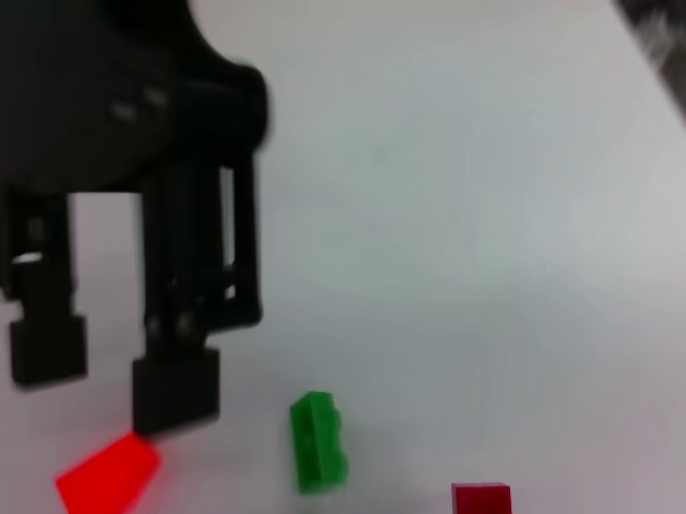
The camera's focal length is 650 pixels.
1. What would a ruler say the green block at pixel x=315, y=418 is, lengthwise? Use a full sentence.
The longest measurement of the green block at pixel x=315, y=418 is around 3.2 cm.
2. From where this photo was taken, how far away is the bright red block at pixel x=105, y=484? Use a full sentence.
The z-distance from the camera to the bright red block at pixel x=105, y=484 is 21.9 cm.
